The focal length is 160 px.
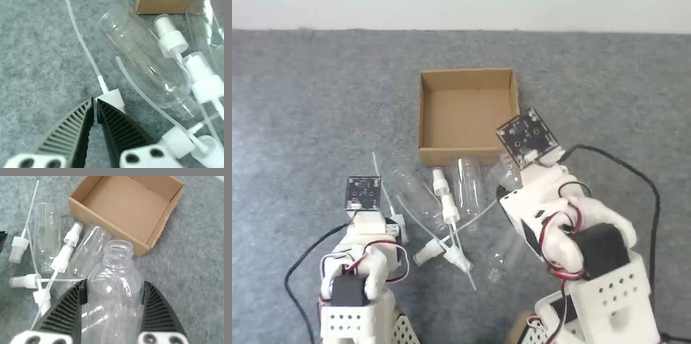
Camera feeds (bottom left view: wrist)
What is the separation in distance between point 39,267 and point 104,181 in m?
0.229

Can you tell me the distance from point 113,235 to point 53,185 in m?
0.172

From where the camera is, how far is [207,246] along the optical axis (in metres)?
0.337

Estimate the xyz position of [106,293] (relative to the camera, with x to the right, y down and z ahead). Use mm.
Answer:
(-7, 28, 131)

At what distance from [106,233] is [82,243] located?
0.049 meters

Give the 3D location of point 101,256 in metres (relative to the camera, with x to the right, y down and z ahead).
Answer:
(-0.026, -0.008, 0.293)

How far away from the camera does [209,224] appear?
354 mm

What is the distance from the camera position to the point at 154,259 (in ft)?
1.015

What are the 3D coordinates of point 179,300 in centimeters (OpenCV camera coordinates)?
(11.9, 7.3, 29.2)

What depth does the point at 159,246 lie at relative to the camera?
320mm

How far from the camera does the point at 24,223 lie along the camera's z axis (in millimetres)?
294

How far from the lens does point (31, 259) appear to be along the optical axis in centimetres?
27.6

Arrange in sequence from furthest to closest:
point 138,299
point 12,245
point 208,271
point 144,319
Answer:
point 208,271 → point 12,245 → point 138,299 → point 144,319

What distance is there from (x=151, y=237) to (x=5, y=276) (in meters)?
0.262

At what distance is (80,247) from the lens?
0.963 feet

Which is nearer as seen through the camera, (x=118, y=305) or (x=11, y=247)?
(x=118, y=305)

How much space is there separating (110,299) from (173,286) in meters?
0.203

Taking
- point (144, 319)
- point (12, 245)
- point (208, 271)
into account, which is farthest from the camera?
point (208, 271)

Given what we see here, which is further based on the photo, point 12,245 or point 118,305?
point 12,245

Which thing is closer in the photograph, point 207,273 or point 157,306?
point 157,306

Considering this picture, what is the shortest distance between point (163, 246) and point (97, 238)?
13.3 cm

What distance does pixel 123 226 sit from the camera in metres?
0.321

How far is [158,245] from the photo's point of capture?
1.052ft
